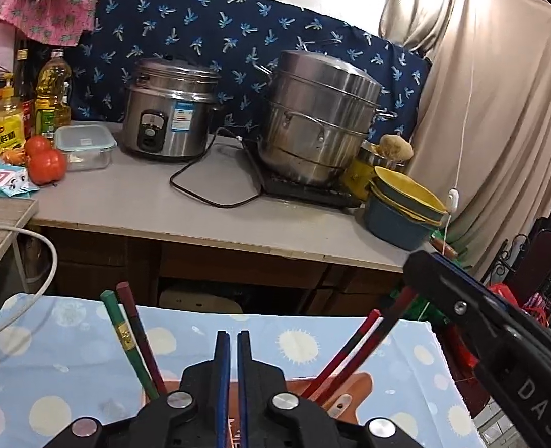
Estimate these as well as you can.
(1) Which is farther from the spot the photo was taken from, pixel (x=470, y=144) or pixel (x=446, y=73)?
Solution: Comparing pixel (x=446, y=73) and pixel (x=470, y=144), the more distant object is pixel (x=470, y=144).
(2) what depth is pixel (x=43, y=101) at
Solution: Pixel (x=43, y=101) appears at a camera distance of 60.6 centimetres.
(3) what is distance of pixel (x=27, y=143) to the camera
Solution: Pixel (x=27, y=143) sits 53.7 centimetres from the camera.
(4) Pixel (x=398, y=36) or pixel (x=19, y=90), farther from camera?
Solution: Comparing pixel (x=19, y=90) and pixel (x=398, y=36), the more distant object is pixel (x=398, y=36).
(5) Depth reading at pixel (x=445, y=80)?
Solution: The camera is separated from pixel (x=445, y=80) by 88.1 centimetres.
(6) Based on this photo, what's the distance between pixel (x=446, y=73) and pixel (x=43, y=101)?
Solution: The vector from pixel (x=446, y=73) to pixel (x=43, y=101) has a length of 124.4 centimetres.
(7) I'm wondering how far pixel (x=398, y=36) is from pixel (x=27, y=143).
Solution: As the crow flies, pixel (x=27, y=143) to pixel (x=398, y=36) is 127.1 centimetres.
(8) Kindly provide the distance between pixel (x=470, y=144) and pixel (x=445, y=80).
Solution: The real-world distance between pixel (x=470, y=144) and pixel (x=445, y=80) is approximately 27.4 centimetres.
